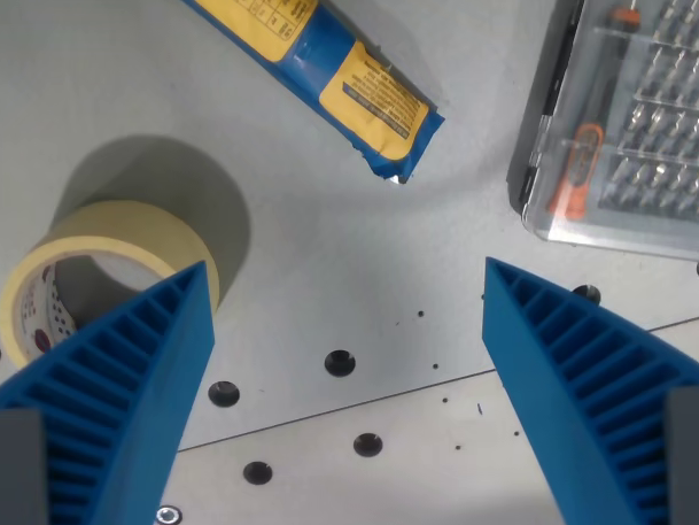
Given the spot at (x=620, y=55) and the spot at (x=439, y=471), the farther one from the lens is the spot at (x=439, y=471).
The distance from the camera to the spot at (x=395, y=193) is 354 mm.
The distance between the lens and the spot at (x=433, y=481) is 429 mm.
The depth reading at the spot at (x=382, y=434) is 414 mm.
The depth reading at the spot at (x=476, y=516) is 442 mm.
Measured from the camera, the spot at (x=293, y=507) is 436 mm away.
